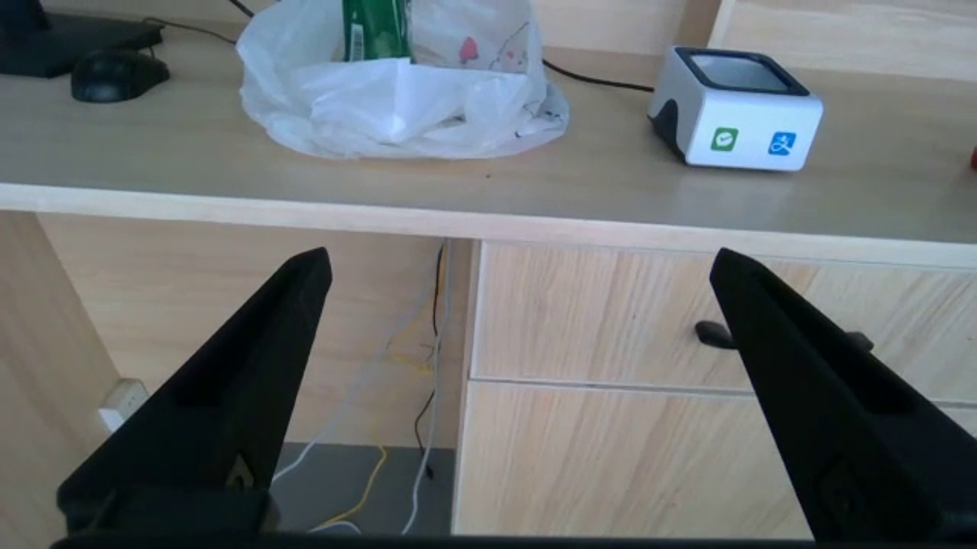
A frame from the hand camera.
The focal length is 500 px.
If the mouse were slid sideways to the farther side edge of the photo, which edge would it reach, left or right?
[A] left [B] right
[B]
To fix the centring error on the scanner, should the camera be rotated left or right?
[A] left [B] right
[B]
Imagine showing someone this image flipped left-to-right; which object would they see farther left, the scanner or the mouse?
[A] the scanner [B] the mouse
[A]
Scrolling through this picture from its upper end, which of the scanner or the green bottle at x=374, y=28 do you come across first?
[A] the green bottle [B] the scanner
[A]
If the image is covered over from the bottom upward, is the scanner hidden before the green bottle at x=374, y=28?
[A] yes [B] no
[A]
